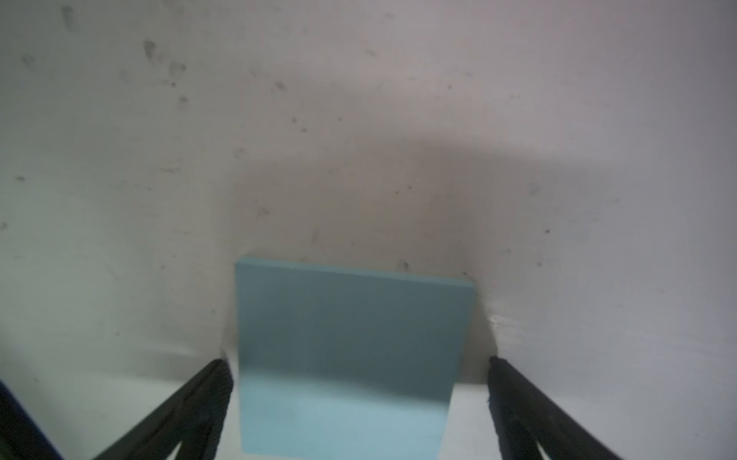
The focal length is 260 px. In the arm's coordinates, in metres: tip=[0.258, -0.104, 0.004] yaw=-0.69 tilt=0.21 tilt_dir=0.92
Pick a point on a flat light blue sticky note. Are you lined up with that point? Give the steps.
Flat light blue sticky note: pixel (351, 318)
Where the gripper would land: (364, 372)
Gap right in the image ~ -0.005 m
Gap up in the image ~ 0.025 m
Image right, in the arm's axes = (cos(yaw), sin(yaw)) = (cos(-0.69), sin(-0.69)) = (0.771, -0.637)
Image up, in the arm's axes = (-sin(yaw), cos(yaw)) = (0.637, 0.771)
Move = gap right * image right + gap up * image up = -0.005 * (0.771, -0.637) + 0.025 * (0.637, 0.771) = (0.012, 0.022) m
Target = tip + move = (0.258, -0.104) + (0.012, 0.022) = (0.270, -0.082) m
Length of the move = sqrt(0.012**2 + 0.022**2) = 0.025 m
Lined up (within 0.02 m)? 0.025 >= 0.02, so no
